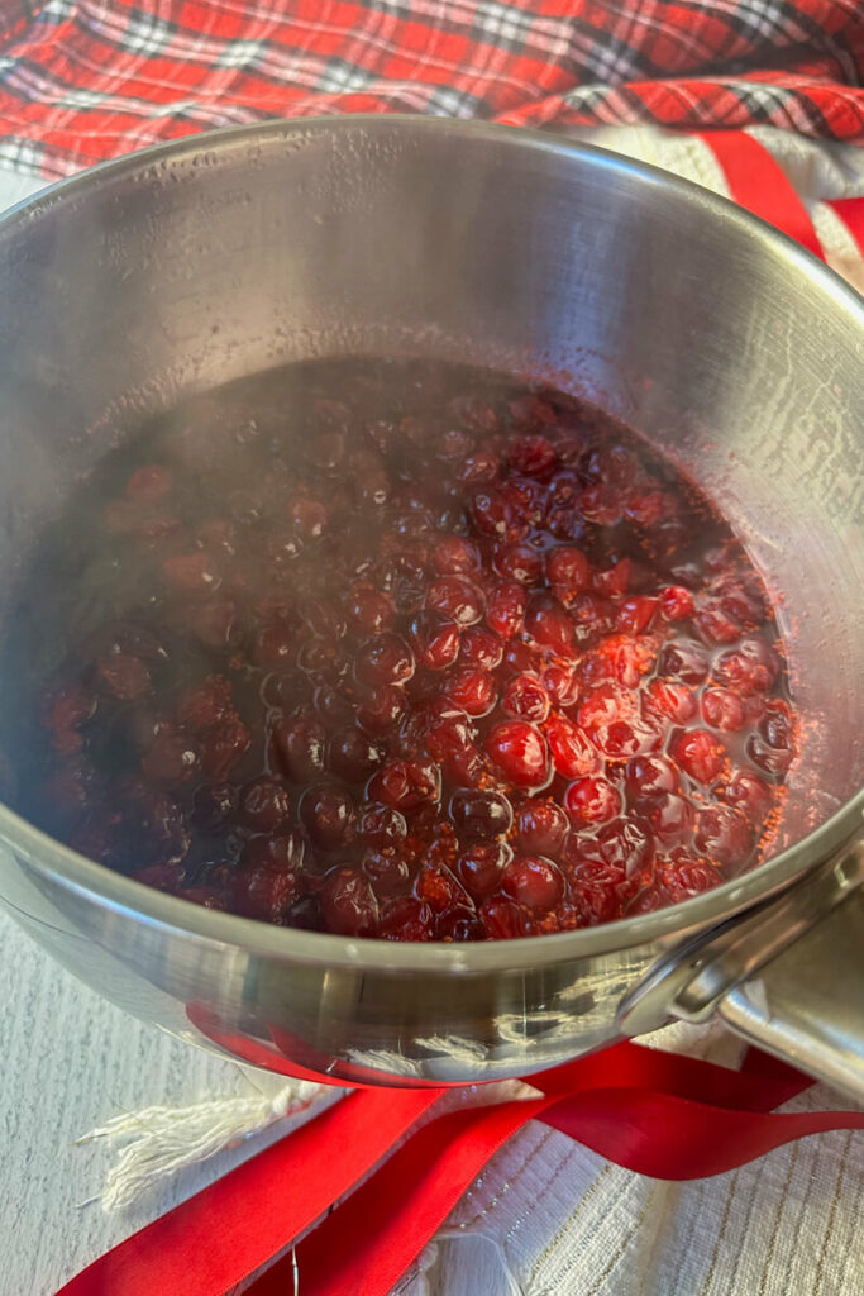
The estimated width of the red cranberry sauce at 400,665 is 7.0 in.
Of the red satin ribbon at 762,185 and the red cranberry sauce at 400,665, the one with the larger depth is the red satin ribbon.
